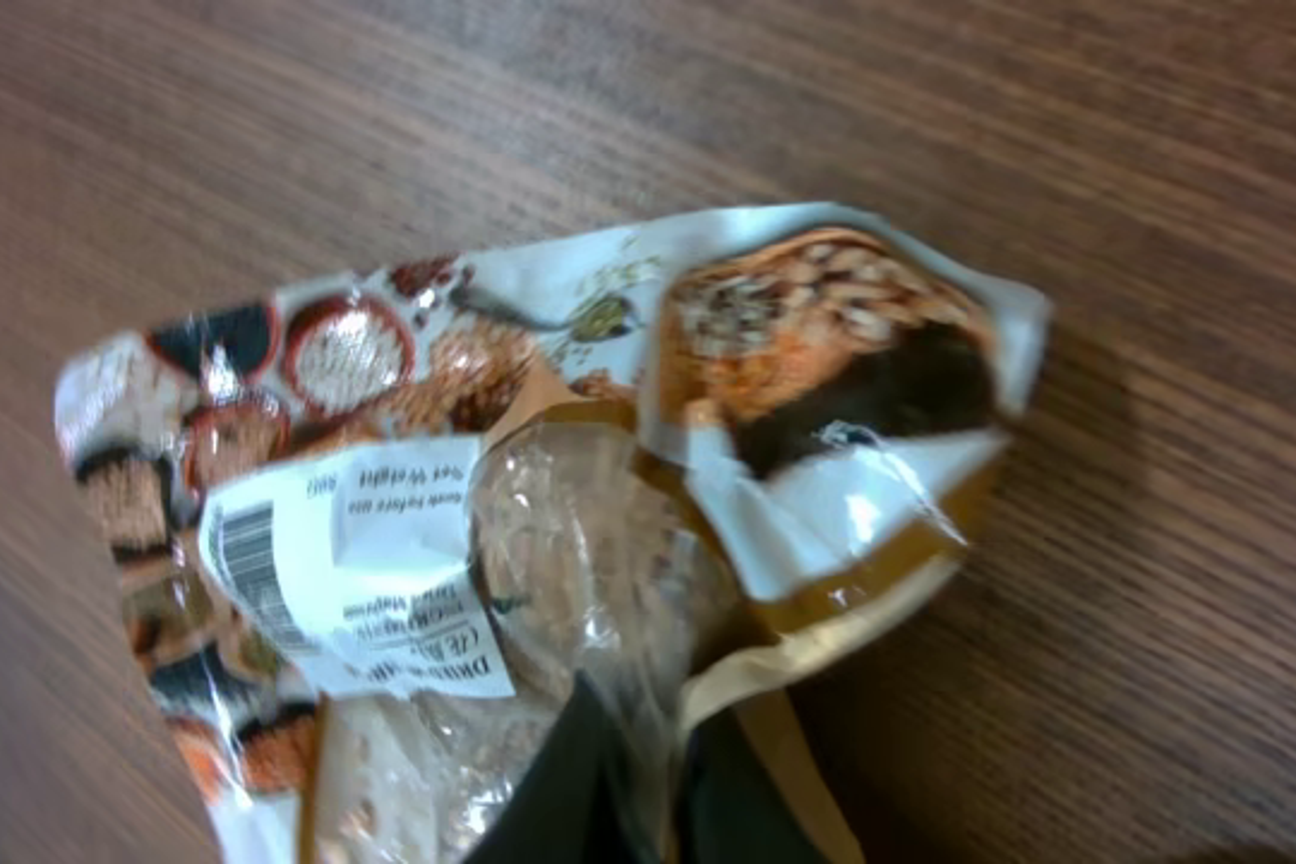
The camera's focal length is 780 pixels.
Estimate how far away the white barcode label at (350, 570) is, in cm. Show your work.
Actual size ≈ 3.6 cm
Endpoints: (334, 454), (367, 692)
Apparent size = √((367 - 334)² + (692 - 454)²) = 240 px
Depth = focal length · actual size / apparent size = 780 · 3.6 / 240 = 11.7 cm
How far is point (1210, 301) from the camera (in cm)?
9.4
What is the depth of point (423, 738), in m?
0.11
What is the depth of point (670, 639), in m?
0.09
